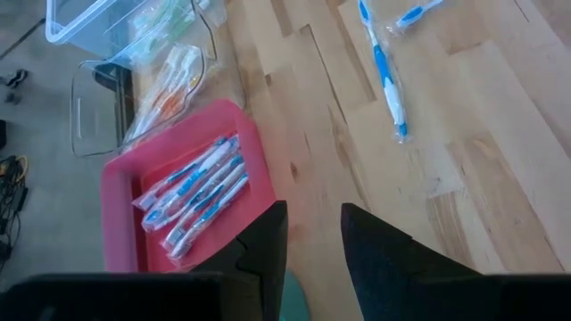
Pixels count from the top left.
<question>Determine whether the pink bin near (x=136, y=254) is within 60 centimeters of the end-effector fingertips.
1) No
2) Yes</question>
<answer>2)</answer>
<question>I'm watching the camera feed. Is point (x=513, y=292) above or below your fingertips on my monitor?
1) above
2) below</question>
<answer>2)</answer>
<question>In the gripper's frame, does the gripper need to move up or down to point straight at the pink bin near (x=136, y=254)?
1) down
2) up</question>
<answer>1)</answer>
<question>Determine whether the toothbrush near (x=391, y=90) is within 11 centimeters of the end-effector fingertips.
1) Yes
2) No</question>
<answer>2)</answer>
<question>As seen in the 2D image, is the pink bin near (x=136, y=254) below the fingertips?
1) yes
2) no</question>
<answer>1)</answer>
